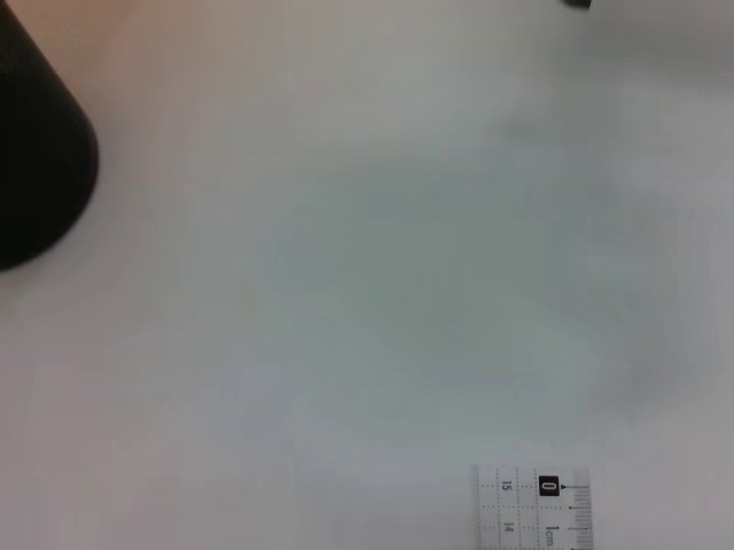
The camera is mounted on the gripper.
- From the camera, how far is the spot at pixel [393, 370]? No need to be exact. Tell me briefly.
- The camera sees the spot at pixel [393, 370] at a depth of 0.22 m.
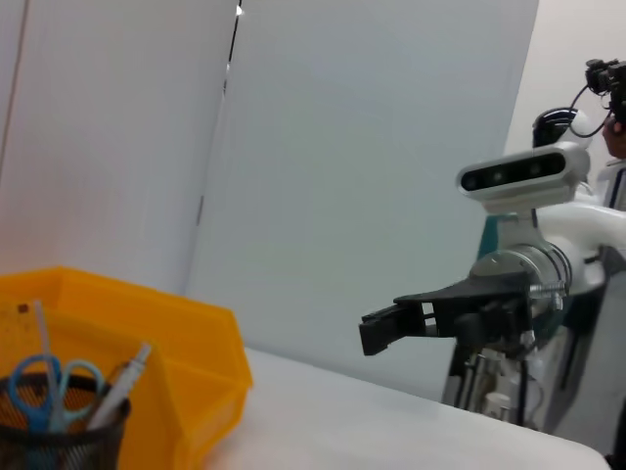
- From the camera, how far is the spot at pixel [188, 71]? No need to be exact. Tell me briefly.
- The camera sees the spot at pixel [188, 71] at a depth of 0.74 m.
